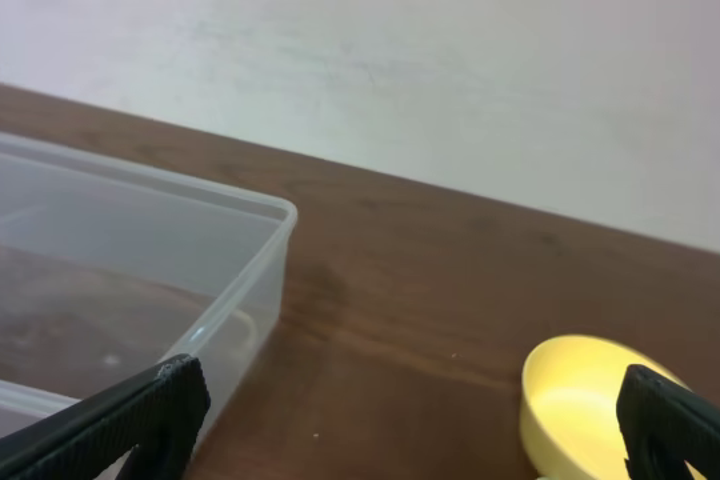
Distance between end-effector fingertips and the yellow bowl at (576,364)?
26.1 centimeters
